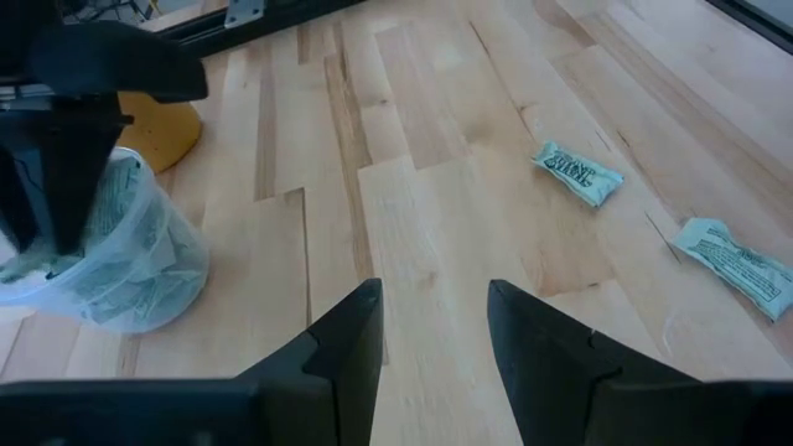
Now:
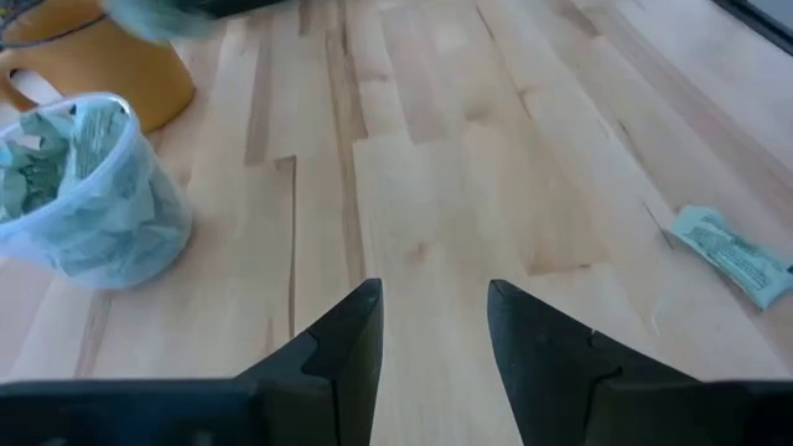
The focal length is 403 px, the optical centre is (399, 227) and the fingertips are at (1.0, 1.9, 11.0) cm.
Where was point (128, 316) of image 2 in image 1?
[155, 357]
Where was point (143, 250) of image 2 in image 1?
[165, 294]
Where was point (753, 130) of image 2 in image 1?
[755, 135]
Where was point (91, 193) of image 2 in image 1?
[115, 248]
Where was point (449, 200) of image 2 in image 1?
[455, 224]
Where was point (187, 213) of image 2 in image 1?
[204, 252]
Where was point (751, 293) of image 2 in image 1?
[761, 305]
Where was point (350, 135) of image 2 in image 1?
[354, 163]
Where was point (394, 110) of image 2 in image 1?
[396, 135]
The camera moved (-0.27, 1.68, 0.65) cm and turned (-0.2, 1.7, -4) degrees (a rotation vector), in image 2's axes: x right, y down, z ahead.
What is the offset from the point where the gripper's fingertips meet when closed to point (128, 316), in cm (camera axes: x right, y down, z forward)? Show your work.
In image 1: (155, 357)
Lens distortion: small
With the camera's turn undone = (155, 357) rotated by (0.2, -1.7, 4) degrees = (130, 340)
Shift in y = 340 − 316 = 24 px
Pixels from centre = 340 − 227 = 113 px
Depth = (focal length × move down − pixels from centre × move ahead) ÷ shift = (403 × 1.68 − 113 × 0.65) ÷ 24 = (677.04 − 73.45) ÷ 24 = 603.59 ÷ 24 = 25.1 cm
Right of the camera ≈ -17.1 cm
Down from the camera ≈ 5.7 cm
Offset = (right, down, depth) − fingertips = (-17.1, 5.7, 25.1) − (1.0, 1.9, 11.0) = (-18.1, 3.8, 14.1) cm
If I closed now, would that point be between the fingertips? no
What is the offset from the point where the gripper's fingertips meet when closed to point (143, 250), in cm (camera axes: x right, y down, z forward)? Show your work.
In image 1: (165, 294)
Lens distortion: small
With the camera's turn undone = (165, 294) rotated by (0.2, -1.7, 4) degrees = (145, 277)
Shift in y = 277 − 250 = 27 px
Pixels from centre = 277 − 227 = 50 px
Depth = (focal length × move down − pixels from centre × move ahead) ÷ shift = (403 × 1.68 − 50 × 0.65) ÷ 27 = (677.04 − 32.5) ÷ 27 = 644.54 ÷ 27 = 23.9 cm
Right of the camera ≈ -15.4 cm
Down from the camera ≈ 1.4 cm
Offset = (right, down, depth) − fingertips = (-15.4, 1.4, 23.9) − (1.0, 1.9, 11.0) = (-16.4, -0.5, 12.9) cm
If I closed now, would that point be between the fingertips? no
